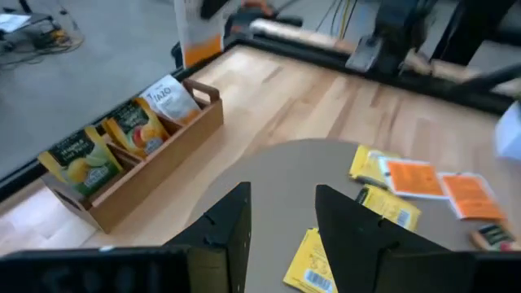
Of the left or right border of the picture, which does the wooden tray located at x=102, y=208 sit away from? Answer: right
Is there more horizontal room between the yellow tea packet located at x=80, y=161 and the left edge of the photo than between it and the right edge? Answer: no
